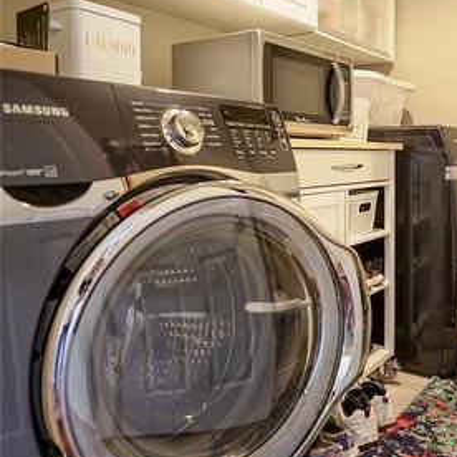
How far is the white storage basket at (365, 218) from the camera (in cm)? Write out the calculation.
Edges: (363, 191), (362, 237)
Real span: about 18.7 cm
Span in the image = sqrt((363 - 362)^2 + (237 - 191)^2) = 46 px
Focal length: about 540 px
Depth = focal length * real span / span in the image = 540 * 18.7 / 46 = 219.5 cm
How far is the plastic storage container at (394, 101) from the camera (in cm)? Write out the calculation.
Edges: (391, 77), (391, 126)
Real span: about 24.3 cm
Span in the image = 126 - 77 = 49 px
Depth = focal length * real span / span in the image = 540 * 24.3 / 49 = 267.8 cm
